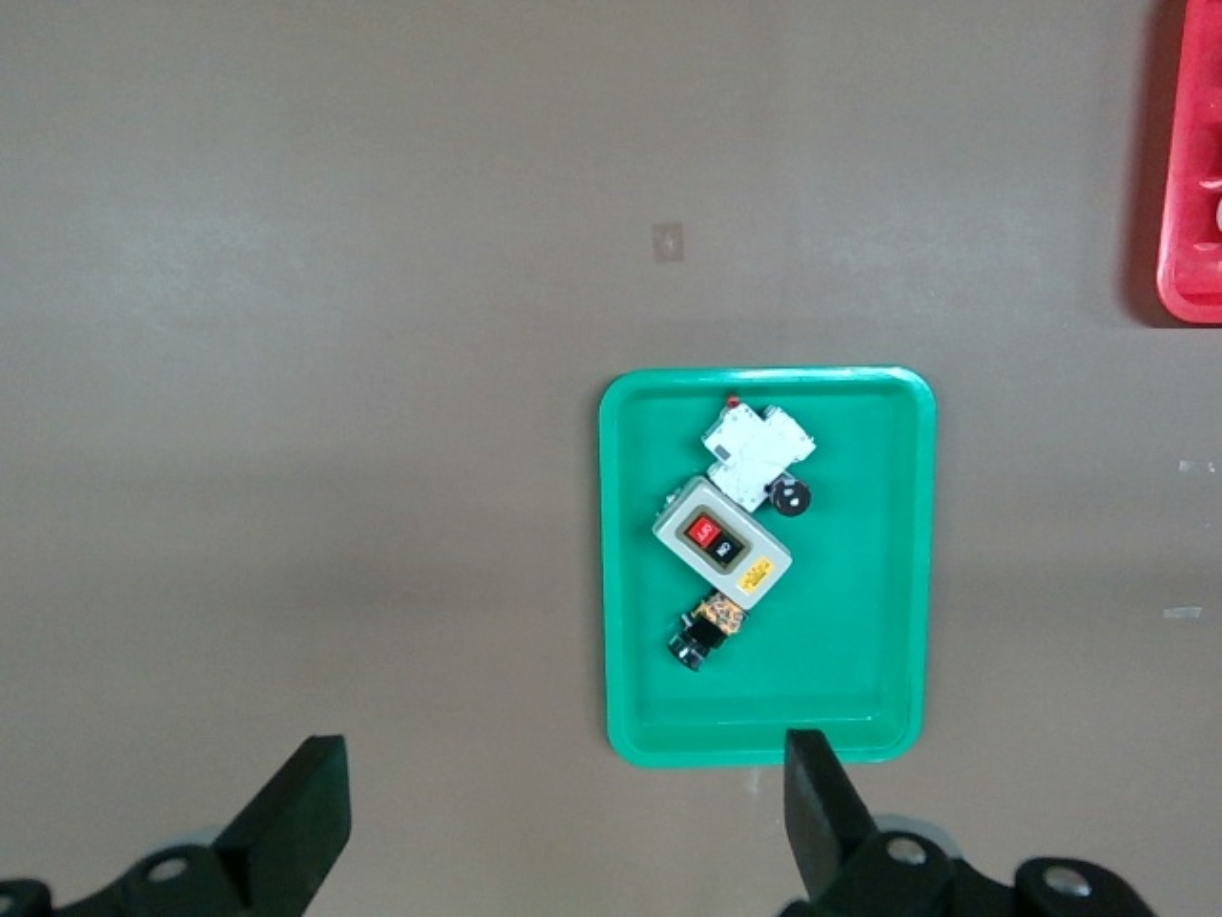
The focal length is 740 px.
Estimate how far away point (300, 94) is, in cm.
56.3
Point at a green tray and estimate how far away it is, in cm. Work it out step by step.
Pixel: (829, 654)
Edges: (766, 370), (771, 763)
Apparent size = √((771 − 766)² + (763 − 370)²) = 393 px
Actual size ≈ 32.7 cm
Depth = focal length × actual size ÷ apparent size = 740 × 32.7 ÷ 393 = 61.6 cm
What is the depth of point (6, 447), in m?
0.606
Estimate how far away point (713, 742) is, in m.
0.625
